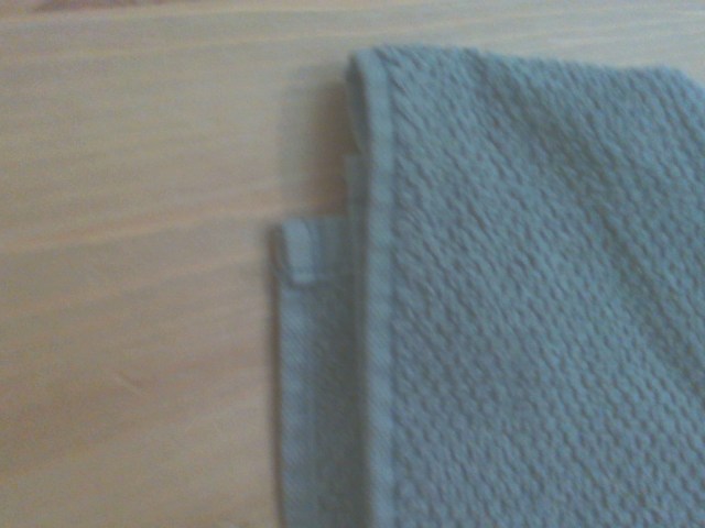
What's the distance from my viewpoint to the towel near <313, 373>? Answer: approximately 17.3 cm
I'd like to know which is nearer the camera: pixel <434, 149> or pixel <46, 347>. Answer: pixel <46, 347>
If I drew a straight line from the towel near <313, 373> to pixel <434, 149>, how long would it be? Answer: approximately 6.9 cm
Is the distance from the camera to pixel <61, 72> smaller than the distance from the camera to pixel <411, 50>? Answer: yes
i need the depth for pixel <407, 232> Answer: approximately 17.4 cm
Let me check the distance from pixel <272, 461> to pixel <411, 50>. Answer: approximately 11.7 cm
How far from the camera would you say pixel <272, 461> is? Answer: approximately 16.9 cm
Find the depth of pixel <375, 125>. Answer: approximately 17.6 cm
